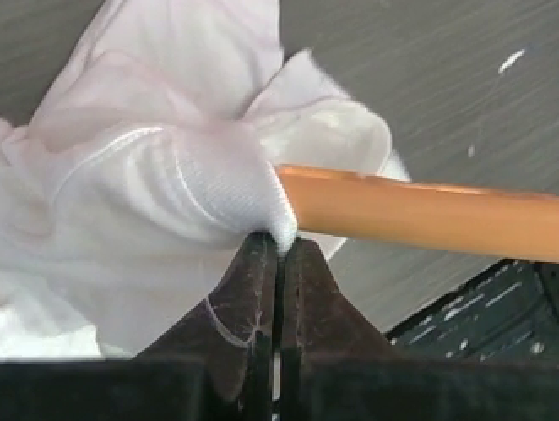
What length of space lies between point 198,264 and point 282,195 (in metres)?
0.03

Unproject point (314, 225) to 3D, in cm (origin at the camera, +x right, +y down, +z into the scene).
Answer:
(0.7, 0.3, 14.0)

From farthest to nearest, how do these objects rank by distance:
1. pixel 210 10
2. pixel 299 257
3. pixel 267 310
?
1. pixel 210 10
2. pixel 299 257
3. pixel 267 310

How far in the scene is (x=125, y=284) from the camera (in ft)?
0.55

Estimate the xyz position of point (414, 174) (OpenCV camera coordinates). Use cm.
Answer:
(11.1, -2.9, 54.1)

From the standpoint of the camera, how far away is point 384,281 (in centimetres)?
53.3

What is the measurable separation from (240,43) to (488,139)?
233mm

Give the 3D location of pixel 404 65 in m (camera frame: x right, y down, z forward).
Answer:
(0.102, -0.119, 0.536)

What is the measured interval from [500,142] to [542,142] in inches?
1.82

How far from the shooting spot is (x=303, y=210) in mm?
139

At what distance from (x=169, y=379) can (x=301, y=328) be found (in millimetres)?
56

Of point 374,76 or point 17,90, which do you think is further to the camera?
point 374,76

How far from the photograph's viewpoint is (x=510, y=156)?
57.4cm

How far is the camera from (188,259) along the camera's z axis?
155mm

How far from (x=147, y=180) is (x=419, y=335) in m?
0.43

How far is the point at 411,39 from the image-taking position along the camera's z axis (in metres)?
0.54

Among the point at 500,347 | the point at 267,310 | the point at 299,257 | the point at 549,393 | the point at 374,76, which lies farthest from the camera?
the point at 500,347

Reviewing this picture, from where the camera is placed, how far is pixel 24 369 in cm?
3.6

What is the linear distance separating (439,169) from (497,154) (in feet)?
0.20

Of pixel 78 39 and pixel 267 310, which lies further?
pixel 78 39

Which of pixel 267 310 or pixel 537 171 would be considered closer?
pixel 267 310

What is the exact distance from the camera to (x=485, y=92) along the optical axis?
1.850ft

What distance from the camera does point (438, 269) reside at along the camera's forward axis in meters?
0.55
